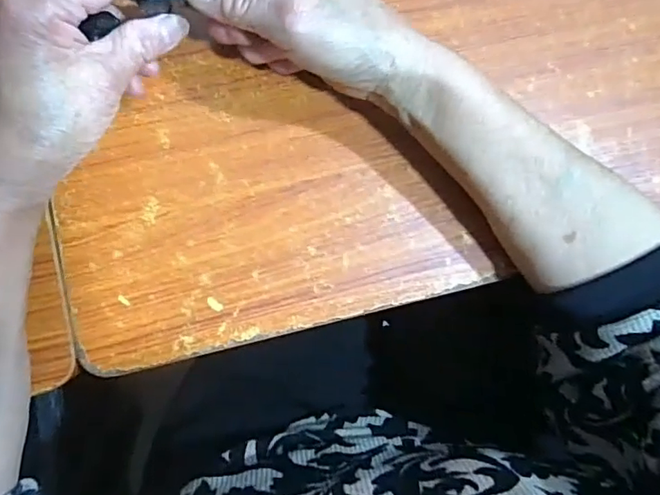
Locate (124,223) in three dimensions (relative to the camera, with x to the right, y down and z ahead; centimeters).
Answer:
(-12.2, -1.4, 30.8)

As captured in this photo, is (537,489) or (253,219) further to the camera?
(253,219)

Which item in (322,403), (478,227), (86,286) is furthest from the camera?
(322,403)

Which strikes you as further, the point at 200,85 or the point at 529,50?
the point at 529,50

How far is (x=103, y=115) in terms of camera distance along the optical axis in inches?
9.88

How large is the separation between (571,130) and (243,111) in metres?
0.213

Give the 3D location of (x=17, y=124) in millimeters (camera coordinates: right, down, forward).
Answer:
(-143, -56, 228)

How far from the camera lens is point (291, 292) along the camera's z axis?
0.324 m

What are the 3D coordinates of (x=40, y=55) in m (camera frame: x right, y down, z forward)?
(-0.134, -0.088, 0.227)

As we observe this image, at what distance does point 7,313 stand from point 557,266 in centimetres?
28.6

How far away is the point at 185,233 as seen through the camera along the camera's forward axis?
0.313m

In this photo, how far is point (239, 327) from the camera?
0.318 m

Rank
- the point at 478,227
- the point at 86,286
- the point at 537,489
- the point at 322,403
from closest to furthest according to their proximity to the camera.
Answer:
the point at 537,489 → the point at 86,286 → the point at 478,227 → the point at 322,403

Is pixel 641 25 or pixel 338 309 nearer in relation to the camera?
pixel 338 309

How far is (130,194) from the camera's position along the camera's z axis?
0.308 m

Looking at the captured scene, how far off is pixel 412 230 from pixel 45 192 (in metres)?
0.209

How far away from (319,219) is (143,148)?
0.115 meters

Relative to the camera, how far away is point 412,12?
1.126 ft

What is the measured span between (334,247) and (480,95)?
120 mm

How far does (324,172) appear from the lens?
0.327 m

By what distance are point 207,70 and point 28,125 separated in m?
0.121

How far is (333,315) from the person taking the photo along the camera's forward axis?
327 millimetres

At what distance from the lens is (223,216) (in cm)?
31.7
